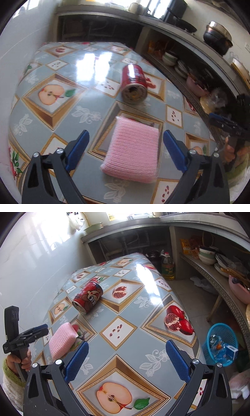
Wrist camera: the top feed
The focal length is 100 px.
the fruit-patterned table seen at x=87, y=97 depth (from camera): 210 millimetres
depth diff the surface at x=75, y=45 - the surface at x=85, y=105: 199 millimetres
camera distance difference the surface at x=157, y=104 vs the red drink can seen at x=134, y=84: 74 millimetres
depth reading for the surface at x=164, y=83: 350 millimetres
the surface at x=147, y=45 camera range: 939 millimetres
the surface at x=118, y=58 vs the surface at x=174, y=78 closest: the surface at x=118, y=58
